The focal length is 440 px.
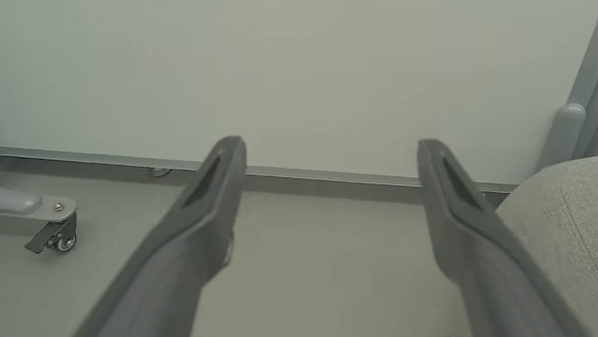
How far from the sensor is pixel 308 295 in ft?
2.122

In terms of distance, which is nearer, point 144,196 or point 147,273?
point 147,273

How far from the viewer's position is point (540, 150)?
0.642m

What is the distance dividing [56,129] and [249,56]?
383 millimetres

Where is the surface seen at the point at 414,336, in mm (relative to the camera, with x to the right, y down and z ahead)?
(153, 221, 595)

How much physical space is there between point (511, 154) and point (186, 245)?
0.672 metres

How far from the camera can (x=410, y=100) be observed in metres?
0.617

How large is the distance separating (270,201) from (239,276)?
158 mm

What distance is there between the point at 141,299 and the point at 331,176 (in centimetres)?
66.7

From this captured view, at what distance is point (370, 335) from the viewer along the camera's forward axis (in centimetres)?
59.7

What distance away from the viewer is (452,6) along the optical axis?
0.521m

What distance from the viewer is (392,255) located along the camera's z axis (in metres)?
0.694

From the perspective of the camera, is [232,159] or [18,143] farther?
[18,143]

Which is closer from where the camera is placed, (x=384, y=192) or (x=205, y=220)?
(x=205, y=220)

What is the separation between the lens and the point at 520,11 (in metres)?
0.513

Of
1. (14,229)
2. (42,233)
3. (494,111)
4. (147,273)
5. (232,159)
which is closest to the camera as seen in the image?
(147,273)

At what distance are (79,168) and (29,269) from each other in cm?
23.5

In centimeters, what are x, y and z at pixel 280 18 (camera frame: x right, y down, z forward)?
(-2.5, -20.1, 56.3)

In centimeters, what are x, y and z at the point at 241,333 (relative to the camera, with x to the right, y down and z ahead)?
(-7.6, 21.8, 60.8)

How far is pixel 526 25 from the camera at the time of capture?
0.524 metres

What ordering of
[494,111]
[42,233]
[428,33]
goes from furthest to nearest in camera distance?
[42,233]
[494,111]
[428,33]

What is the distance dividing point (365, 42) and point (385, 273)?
34.5cm

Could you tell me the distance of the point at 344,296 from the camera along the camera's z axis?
642 millimetres
